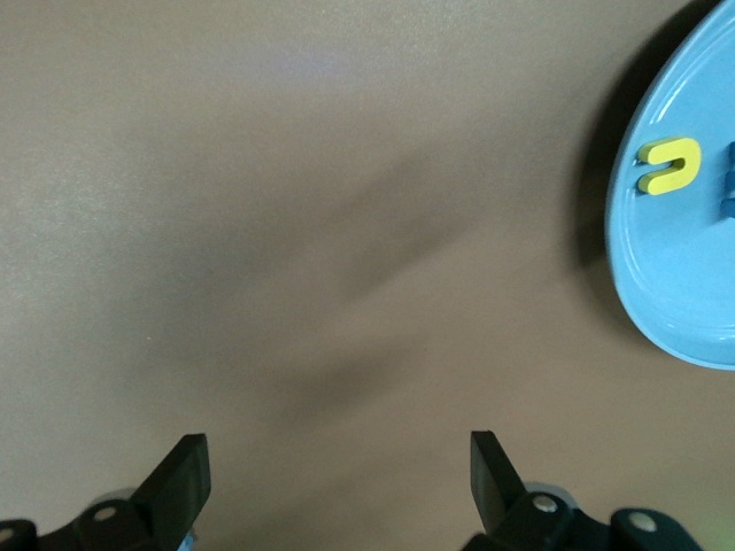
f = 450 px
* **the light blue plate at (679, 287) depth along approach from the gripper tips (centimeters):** 7
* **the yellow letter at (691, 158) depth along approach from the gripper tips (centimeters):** 5
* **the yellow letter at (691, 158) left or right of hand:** right
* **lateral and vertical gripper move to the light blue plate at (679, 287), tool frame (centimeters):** right 17; up 5
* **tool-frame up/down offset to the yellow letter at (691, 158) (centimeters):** up 11
